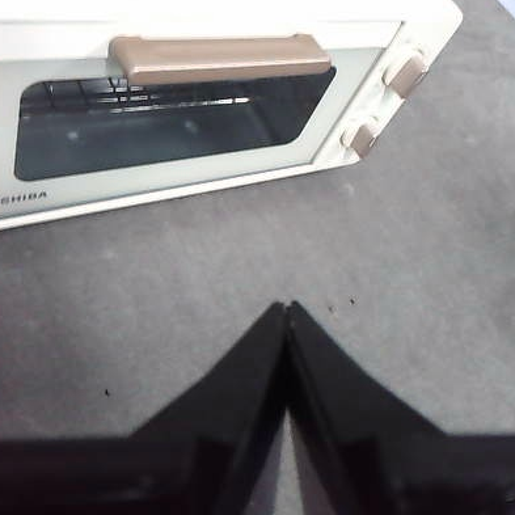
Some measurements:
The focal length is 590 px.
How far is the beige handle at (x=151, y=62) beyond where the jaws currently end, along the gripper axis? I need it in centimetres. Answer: Approximately 21.2 centimetres
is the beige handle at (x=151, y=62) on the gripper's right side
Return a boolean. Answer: False
